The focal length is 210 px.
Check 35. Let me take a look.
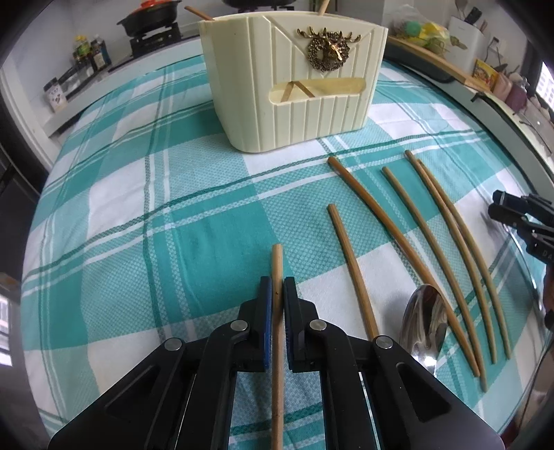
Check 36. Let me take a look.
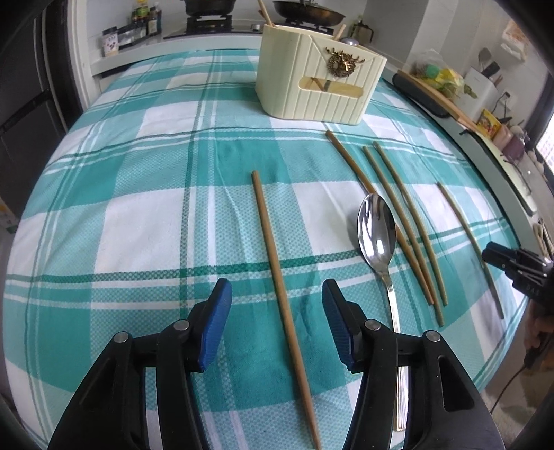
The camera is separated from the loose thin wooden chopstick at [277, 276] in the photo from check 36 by 14.5cm.
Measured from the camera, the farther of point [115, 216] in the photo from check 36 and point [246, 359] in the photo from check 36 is point [115, 216] in the photo from check 36.
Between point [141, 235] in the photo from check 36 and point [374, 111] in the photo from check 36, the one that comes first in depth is point [141, 235] in the photo from check 36.
